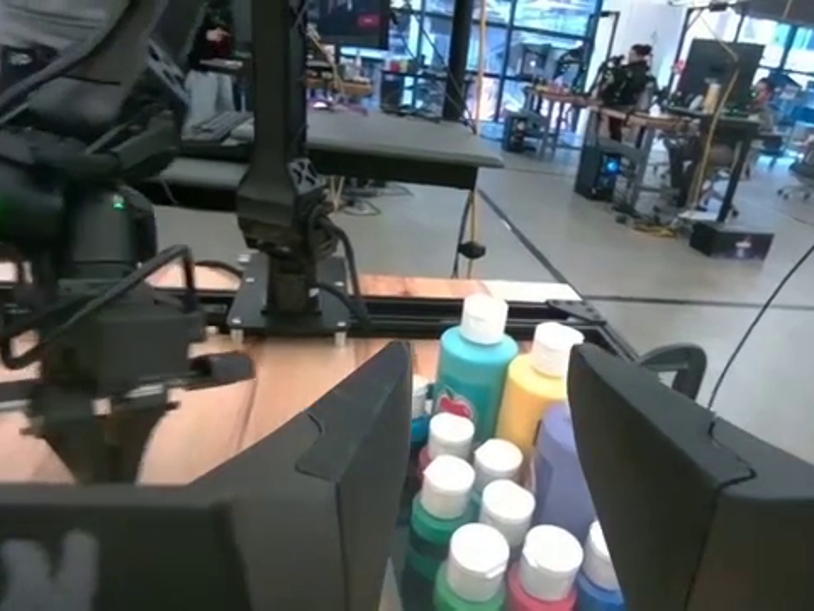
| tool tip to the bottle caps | 0.186m. |
